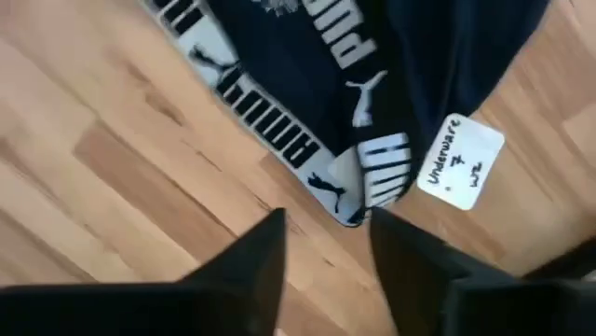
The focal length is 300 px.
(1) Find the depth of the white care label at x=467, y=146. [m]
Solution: 0.182
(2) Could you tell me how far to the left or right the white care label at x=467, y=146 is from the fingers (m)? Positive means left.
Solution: -0.090
